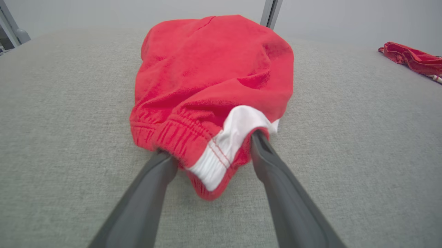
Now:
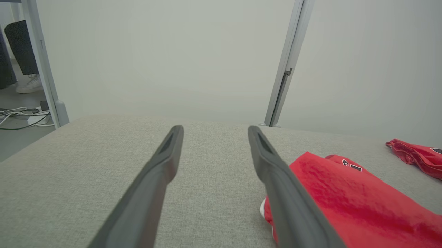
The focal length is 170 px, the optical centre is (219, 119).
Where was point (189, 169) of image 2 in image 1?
hidden
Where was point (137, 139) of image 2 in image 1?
[116, 40]
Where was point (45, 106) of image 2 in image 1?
[8, 44]
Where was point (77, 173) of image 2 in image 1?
[55, 68]
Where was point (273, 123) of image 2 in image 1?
hidden
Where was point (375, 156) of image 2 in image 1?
[368, 56]
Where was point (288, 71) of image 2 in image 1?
out of view
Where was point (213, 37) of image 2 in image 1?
out of view
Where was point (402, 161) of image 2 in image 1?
[392, 61]
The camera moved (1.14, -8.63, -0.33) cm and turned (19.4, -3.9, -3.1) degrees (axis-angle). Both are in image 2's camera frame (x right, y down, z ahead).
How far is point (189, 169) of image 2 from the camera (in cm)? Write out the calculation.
Match in image 1: hidden, so can't triangulate
Depth by eye ≈ 29.0 cm
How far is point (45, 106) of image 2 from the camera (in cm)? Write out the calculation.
Match in image 1: (8, 44)
Lens distortion: too large to triangulate
Depth by eye ≈ 127.2 cm
